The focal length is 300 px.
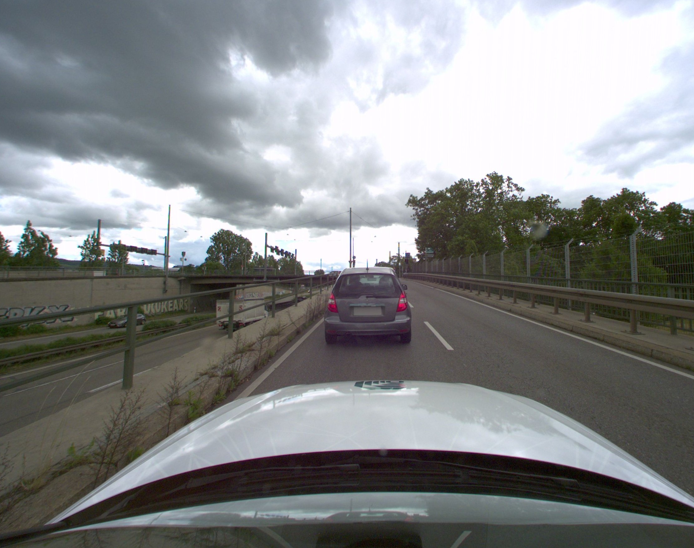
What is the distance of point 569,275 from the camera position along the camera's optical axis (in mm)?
9106

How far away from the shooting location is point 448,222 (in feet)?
119

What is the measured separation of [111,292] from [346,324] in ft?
158

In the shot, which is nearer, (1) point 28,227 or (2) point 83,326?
(2) point 83,326

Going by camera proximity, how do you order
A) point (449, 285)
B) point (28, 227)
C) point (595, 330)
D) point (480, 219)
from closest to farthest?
point (595, 330) < point (449, 285) < point (480, 219) < point (28, 227)

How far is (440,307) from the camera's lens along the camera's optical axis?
1132cm

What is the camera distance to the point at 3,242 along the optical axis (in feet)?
135

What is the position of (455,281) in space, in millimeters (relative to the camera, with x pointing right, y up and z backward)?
(8224, -570, -21882)

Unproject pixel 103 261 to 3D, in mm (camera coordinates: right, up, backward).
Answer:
(-39528, 2093, -54090)

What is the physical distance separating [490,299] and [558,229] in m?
49.2

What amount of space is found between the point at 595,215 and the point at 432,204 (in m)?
39.1

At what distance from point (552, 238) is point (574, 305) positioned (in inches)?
2070

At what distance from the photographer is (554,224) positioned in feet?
173

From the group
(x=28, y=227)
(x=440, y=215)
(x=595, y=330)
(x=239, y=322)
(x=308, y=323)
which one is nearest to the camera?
(x=595, y=330)

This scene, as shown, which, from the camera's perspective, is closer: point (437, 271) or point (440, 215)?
point (437, 271)

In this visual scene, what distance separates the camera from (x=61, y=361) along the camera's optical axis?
19973mm

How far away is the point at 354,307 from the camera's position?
596 centimetres

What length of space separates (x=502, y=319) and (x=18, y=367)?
24282 millimetres

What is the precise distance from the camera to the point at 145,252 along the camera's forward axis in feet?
244

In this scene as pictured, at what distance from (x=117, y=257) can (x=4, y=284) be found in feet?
91.6

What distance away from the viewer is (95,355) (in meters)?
21.7

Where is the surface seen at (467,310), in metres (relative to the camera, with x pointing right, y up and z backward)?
(4.33, -1.27, -10.36)

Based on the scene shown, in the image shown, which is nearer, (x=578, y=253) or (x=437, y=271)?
(x=578, y=253)
